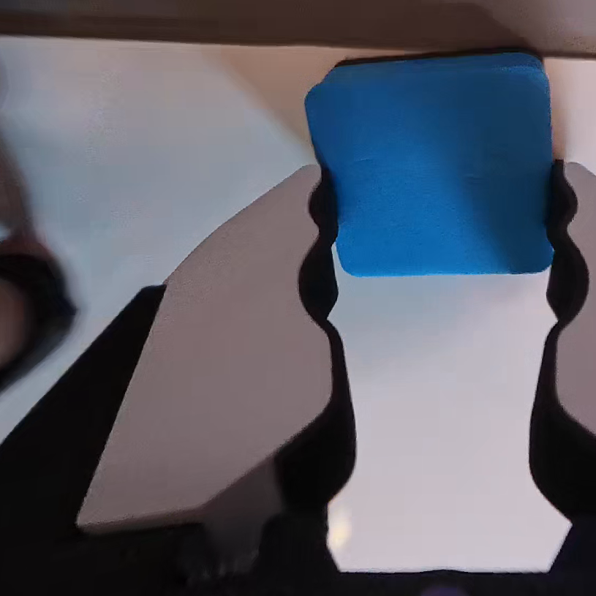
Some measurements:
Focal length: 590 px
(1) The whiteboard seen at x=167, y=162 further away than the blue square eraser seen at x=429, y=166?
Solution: Yes.
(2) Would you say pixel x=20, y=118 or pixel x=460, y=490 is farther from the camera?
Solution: As for pixel x=20, y=118 and pixel x=460, y=490, the farther away is pixel x=460, y=490.
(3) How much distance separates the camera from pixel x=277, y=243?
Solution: Along the camera's viewing axis, pixel x=277, y=243 is 4.1 in out.
